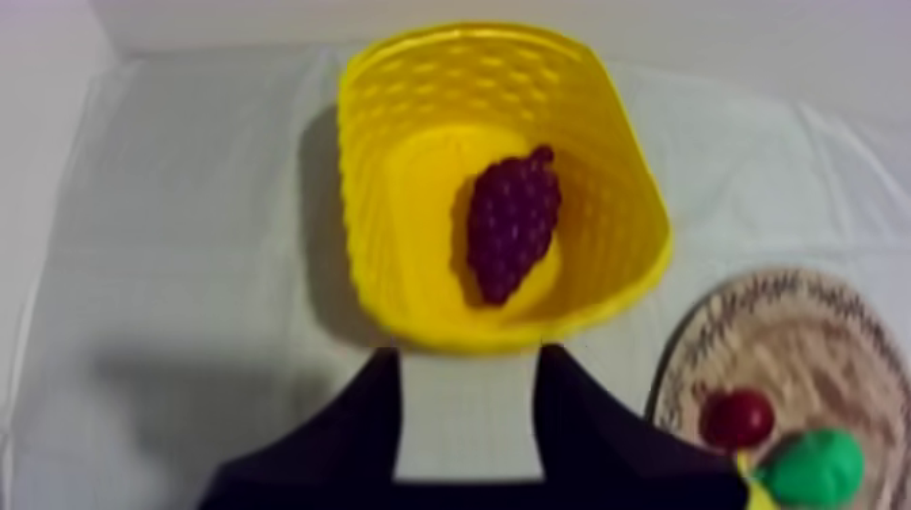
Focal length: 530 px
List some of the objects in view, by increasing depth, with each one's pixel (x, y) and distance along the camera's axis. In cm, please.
green toy vegetable: [823, 468]; 29.8 cm
red toy fruit: [743, 418]; 32.9 cm
purple toy grapes: [515, 202]; 37.0 cm
patterned round plate: [820, 354]; 39.1 cm
yellow plastic basket: [422, 113]; 42.2 cm

